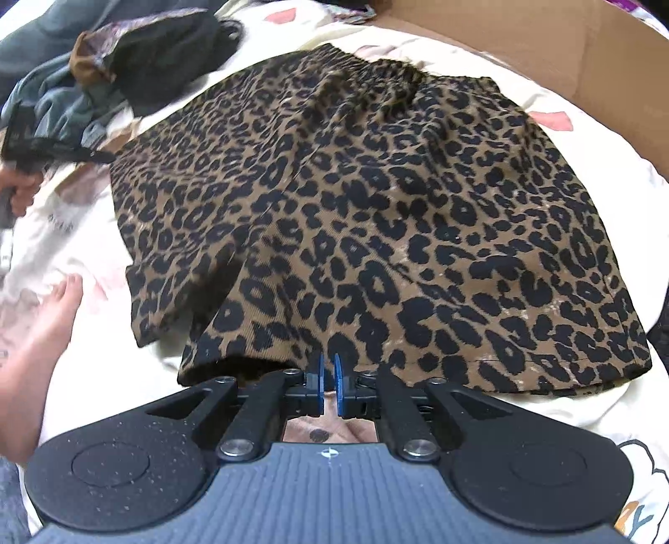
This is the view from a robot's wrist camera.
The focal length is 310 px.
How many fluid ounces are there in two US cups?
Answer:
There are 16 US fluid ounces in two US cups.
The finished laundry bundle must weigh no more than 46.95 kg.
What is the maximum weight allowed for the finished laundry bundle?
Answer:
46.95 kg
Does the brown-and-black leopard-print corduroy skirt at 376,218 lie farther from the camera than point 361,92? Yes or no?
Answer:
No
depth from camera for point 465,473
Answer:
4.7 cm
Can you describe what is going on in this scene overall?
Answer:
A leopard-print garment is spread out on a pale cloth, with a gripper in front of it. Other clothes are piled at the top left and there is cardboard at the top right. A person's bare foot and a hand holding a black device show at the left edge.
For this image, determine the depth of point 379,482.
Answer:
4.8 cm
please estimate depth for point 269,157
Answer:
29.5 cm
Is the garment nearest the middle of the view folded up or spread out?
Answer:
It is spread out.
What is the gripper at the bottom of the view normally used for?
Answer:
Grasping and moving objects
